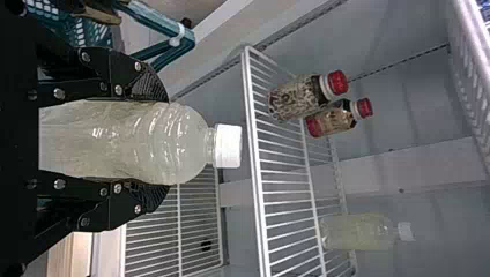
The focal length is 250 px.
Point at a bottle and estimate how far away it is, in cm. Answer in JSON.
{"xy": [147, 141], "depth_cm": 14.0}
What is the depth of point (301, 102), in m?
0.405
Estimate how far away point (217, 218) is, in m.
0.903
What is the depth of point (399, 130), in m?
0.578
